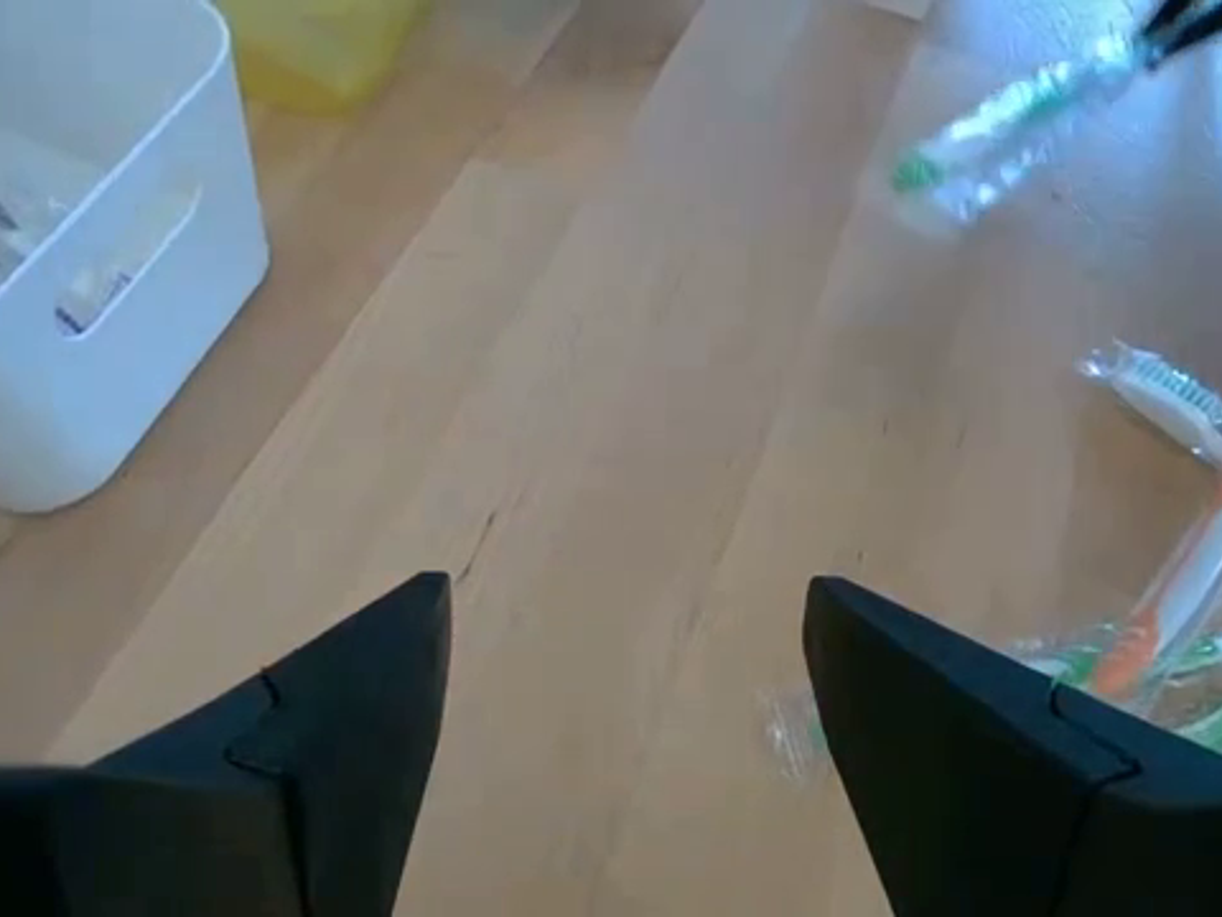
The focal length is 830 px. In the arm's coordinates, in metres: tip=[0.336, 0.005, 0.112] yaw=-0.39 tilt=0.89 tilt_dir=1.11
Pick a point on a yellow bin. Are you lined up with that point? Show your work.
Yellow bin: pixel (319, 47)
Where the gripper would land, going straight down: (550, 776)
Offset right in the picture ≈ -0.089 m
Offset up in the picture ≈ 0.250 m
Picture right, in the arm's axes = (cos(yaw), sin(yaw)) = (cos(-0.39), sin(-0.39)) = (0.925, -0.380)
Picture up, in the arm's axes = (-sin(yaw), cos(yaw)) = (0.380, 0.925)
Move = offset right × picture right + offset up × picture up = -0.089 × (0.925, -0.380) + 0.250 × (0.380, 0.925) = (0.013, 0.265) m
New position = tip + move = (0.336, 0.005) + (0.013, 0.265) = (0.349, 0.270) m
Distance to move = √(0.013² + 0.265²) = 0.265 m
Lined up (within 0.02 m)? 0.265 ≥ 0.02, so no
